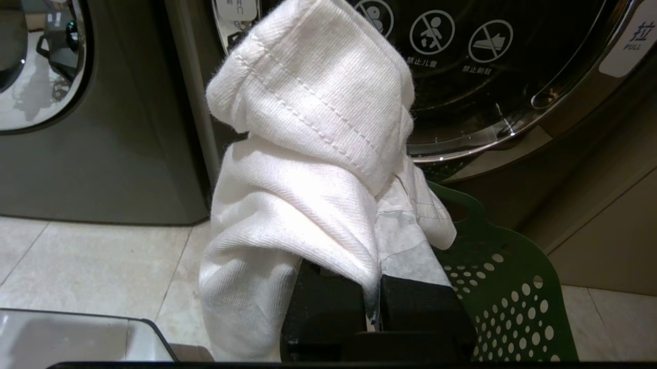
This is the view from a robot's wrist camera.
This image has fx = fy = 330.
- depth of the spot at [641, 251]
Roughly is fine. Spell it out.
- six hundred eighty-one millimetres
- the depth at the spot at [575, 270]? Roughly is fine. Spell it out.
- seven hundred fifty-eight millimetres
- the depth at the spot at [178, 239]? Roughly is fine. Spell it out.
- seven hundred ninety-six millimetres
